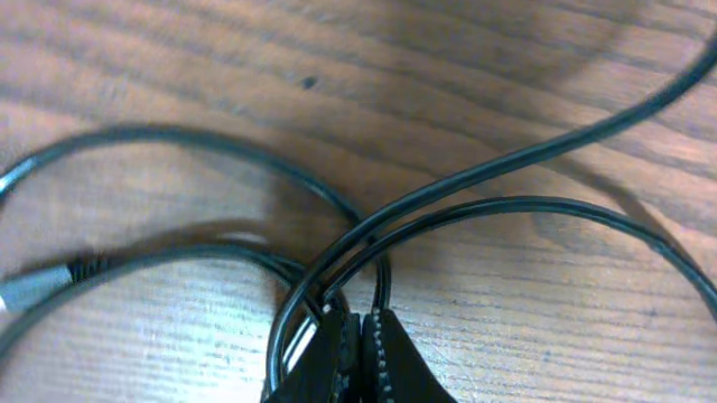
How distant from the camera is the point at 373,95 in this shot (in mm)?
111

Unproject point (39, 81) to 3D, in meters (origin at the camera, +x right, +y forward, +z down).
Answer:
(-0.094, 0.105, -0.035)

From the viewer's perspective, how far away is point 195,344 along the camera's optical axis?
4.51 inches

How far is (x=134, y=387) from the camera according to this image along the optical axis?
115 millimetres

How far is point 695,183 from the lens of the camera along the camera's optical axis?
0.119 m

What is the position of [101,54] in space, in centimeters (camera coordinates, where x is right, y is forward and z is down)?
(-7.6, 10.6, -4.3)

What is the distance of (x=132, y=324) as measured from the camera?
0.370ft

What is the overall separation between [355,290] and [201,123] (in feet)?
0.229

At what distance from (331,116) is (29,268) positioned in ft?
0.337

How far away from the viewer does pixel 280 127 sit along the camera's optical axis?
110 millimetres

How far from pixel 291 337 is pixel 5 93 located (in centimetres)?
11.1

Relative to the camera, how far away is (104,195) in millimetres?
109

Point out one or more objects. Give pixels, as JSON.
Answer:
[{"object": "black cable", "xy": [481, 171]}]

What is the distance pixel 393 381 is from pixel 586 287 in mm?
91

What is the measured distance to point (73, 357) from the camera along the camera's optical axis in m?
0.113
